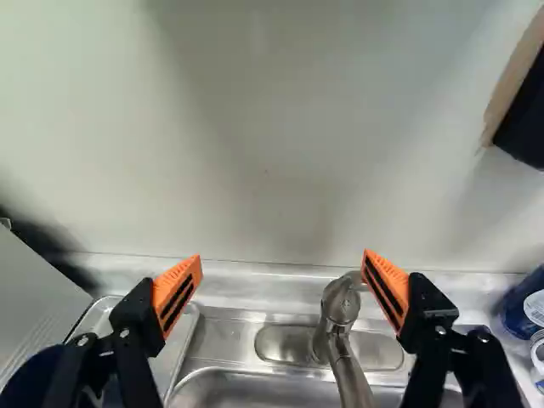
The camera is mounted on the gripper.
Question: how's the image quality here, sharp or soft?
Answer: It's a bit soft and low-res, but the main objects are still readable.

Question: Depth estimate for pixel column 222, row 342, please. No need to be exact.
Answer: 38cm

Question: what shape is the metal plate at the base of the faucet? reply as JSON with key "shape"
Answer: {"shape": "elongated oval"}

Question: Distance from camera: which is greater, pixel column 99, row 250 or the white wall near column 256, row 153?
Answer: pixel column 99, row 250

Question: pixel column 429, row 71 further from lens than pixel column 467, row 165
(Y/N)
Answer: N

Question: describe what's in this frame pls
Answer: Two orange-tipped black gripper fingers are held over a stainless steel sink with a faucet, against a plain white wall, with some blue items at the edges.

